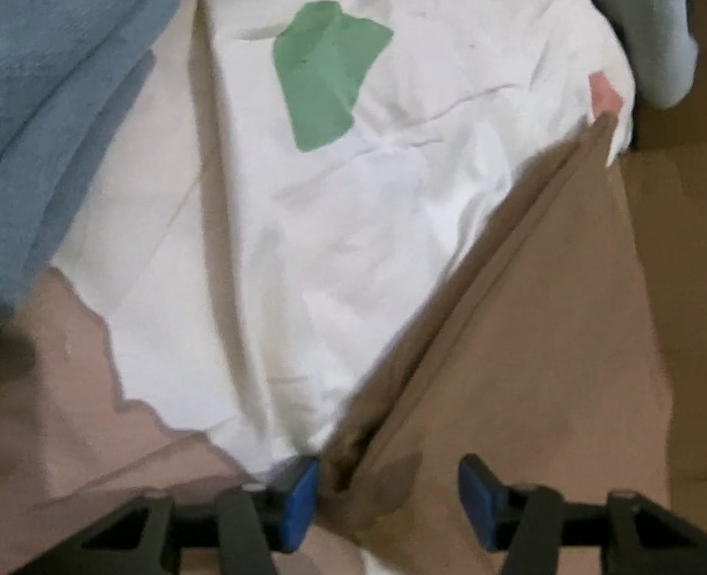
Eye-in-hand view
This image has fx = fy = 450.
Question: How much extra distance from the camera does the surface at column 649, row 358 have compared with the surface at column 253, row 537, in inches? Just the number.
Answer: 13.1

Question: Find which of the surface at column 113, row 425 and the surface at column 664, row 116 lies farther from the camera.
Answer: surface at column 664, row 116

Question: distance from camera to the surface at column 409, row 401, in inches? Just the number.
Answer: 6.5

Question: So how far away from us is the surface at column 86, row 267 in this picture, in inches? Just the number.
Answer: 4.3

Question: Depth estimate for the surface at column 201, row 74, please. Measure in inches. Just the number.
Answer: 5.2

Question: How much distance lies between the surface at column 201, row 74 and the surface at column 113, row 425, point to point, in inches? Just the number.
Answer: 4.4

Question: Can you estimate how far the surface at column 86, row 267 is from the surface at column 649, row 358, in inches? Just the number.
Answer: 19.7

